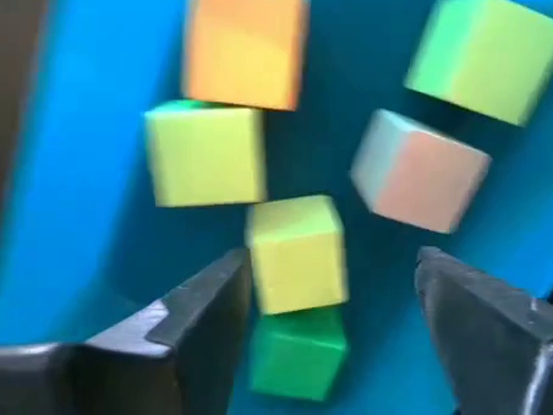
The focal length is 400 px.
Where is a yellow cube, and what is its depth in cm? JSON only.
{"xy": [294, 229], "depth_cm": 11.8}
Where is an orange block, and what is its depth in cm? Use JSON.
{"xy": [245, 36], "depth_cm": 9.8}
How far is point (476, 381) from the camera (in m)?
0.08
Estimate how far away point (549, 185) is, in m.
0.12
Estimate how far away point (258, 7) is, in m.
0.10
